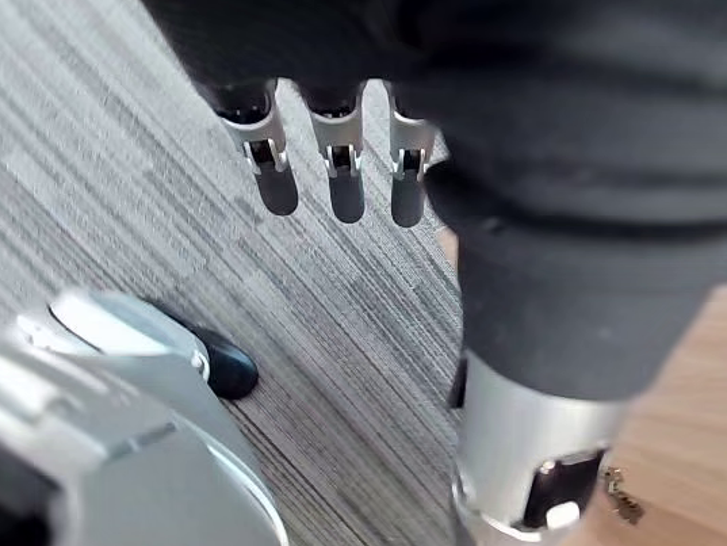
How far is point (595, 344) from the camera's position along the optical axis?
0.172 feet

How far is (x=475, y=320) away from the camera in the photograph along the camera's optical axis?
0.063m

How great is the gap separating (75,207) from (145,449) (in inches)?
20.36

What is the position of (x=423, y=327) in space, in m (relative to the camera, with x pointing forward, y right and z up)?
(0.659, 0.098, -0.088)

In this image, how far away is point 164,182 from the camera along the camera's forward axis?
1.906 ft

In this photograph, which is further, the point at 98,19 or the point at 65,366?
the point at 98,19

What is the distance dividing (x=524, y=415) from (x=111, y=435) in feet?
0.437

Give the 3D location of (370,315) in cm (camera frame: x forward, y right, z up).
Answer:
(63.7, 1.1, -6.5)

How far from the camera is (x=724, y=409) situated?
339 mm

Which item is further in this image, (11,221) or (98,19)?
(98,19)

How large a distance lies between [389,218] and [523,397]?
2.022 ft

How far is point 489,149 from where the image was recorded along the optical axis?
46mm

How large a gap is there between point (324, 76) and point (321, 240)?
57.4 centimetres

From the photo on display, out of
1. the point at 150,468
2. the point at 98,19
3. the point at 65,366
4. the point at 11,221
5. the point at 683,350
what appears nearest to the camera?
the point at 150,468

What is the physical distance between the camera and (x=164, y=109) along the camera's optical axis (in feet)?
1.950

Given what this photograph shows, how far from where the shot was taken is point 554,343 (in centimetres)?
5.4

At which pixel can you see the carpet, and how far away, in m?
[110,160], 0.567 m

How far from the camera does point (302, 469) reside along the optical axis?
579 mm
